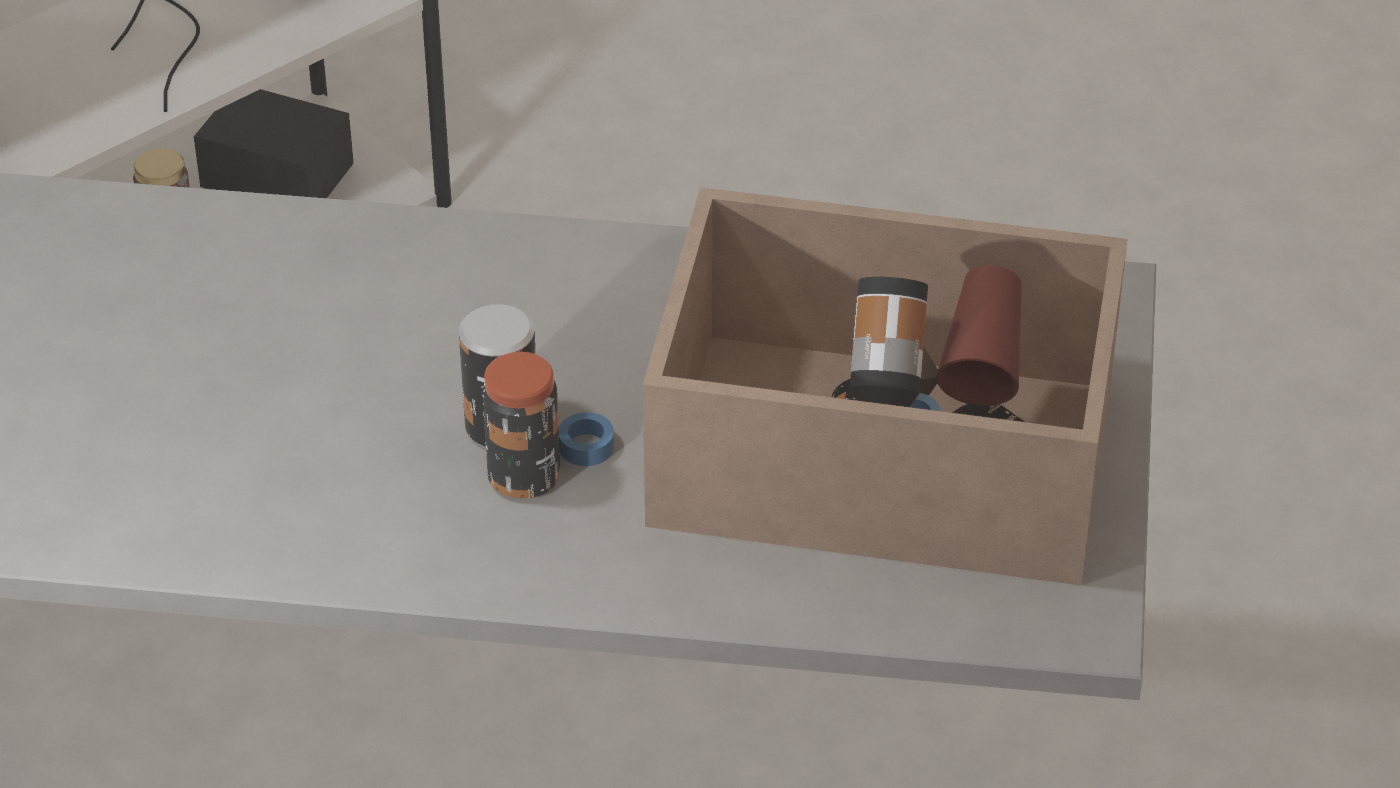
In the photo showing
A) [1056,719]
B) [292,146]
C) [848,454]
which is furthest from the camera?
[292,146]

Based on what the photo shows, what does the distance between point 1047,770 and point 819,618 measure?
75.4 cm

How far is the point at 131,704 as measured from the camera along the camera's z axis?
3.59 meters

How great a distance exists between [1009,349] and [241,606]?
27.25 inches

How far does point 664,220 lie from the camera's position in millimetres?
4163

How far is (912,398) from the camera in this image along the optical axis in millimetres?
2857

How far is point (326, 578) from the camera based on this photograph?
2.88 meters

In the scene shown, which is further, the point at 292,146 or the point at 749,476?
the point at 292,146

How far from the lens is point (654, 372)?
9.240 ft

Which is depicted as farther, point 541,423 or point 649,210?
point 649,210

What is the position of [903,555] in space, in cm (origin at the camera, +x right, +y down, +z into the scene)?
(17.5, 13.9, 288.7)

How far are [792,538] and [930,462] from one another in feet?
0.53

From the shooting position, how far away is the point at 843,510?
286.3 cm

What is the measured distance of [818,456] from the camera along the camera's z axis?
2.83 m

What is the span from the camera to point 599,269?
3168 millimetres

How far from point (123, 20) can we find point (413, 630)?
51.76 inches

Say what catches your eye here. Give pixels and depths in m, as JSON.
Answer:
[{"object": "bottle", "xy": [888, 340], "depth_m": 2.844}, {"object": "cup", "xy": [984, 339], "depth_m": 2.877}]

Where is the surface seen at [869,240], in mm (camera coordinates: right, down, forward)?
(150, -136, 2979)
